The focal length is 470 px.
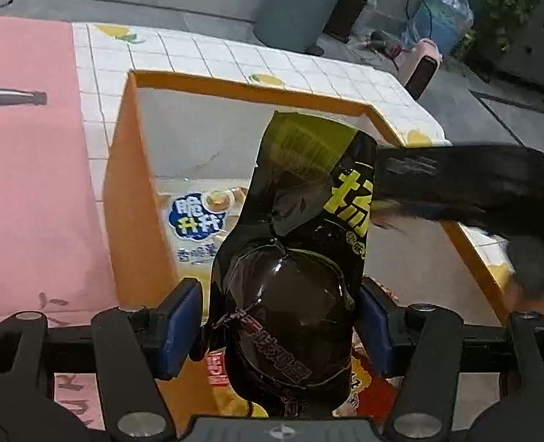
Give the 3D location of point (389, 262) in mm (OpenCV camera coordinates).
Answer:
(95, 34, 374)

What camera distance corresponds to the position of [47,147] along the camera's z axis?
1.175 ft

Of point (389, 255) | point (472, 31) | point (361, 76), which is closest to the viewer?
point (389, 255)

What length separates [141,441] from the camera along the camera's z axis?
6.1 cm

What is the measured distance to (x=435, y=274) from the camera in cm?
33.2

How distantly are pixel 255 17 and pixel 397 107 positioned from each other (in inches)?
45.90

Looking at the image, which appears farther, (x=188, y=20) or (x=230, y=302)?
(x=188, y=20)

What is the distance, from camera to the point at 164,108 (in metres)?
0.317

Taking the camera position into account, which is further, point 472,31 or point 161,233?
point 472,31

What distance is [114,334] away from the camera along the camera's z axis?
93 mm

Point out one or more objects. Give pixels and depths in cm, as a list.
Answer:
- orange-rimmed open box (129, 160): 26.2 cm
- glossy black-and-yellow snack bag (299, 242): 13.1 cm
- bench (217, 53): 58.2 cm

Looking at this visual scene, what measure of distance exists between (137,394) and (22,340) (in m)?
0.031

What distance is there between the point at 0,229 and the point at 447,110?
1939 mm

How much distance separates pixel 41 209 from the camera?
319 mm

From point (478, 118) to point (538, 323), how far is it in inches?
87.14

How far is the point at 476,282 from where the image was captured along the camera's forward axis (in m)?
0.300

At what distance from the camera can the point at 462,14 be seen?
6.779 ft

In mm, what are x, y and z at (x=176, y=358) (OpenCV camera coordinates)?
(-23, 33, 109)
